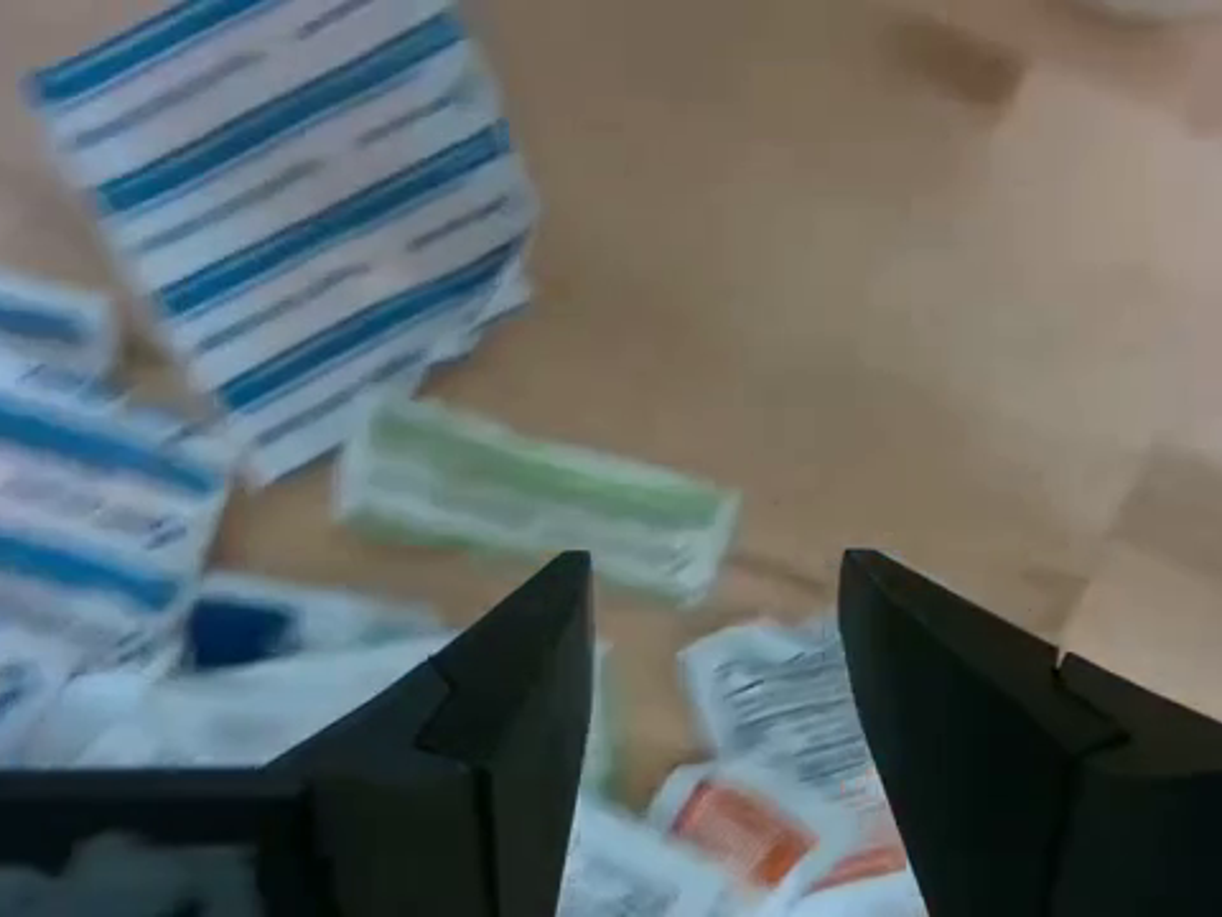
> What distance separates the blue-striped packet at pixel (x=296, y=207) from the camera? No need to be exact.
12 centimetres
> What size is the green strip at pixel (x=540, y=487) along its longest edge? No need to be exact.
6 centimetres
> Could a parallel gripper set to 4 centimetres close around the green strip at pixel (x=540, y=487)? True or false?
true
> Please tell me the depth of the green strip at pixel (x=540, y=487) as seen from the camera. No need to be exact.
13 centimetres
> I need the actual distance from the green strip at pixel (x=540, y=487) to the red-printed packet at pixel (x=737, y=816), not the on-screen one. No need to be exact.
7 centimetres
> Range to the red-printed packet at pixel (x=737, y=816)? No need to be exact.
14 centimetres
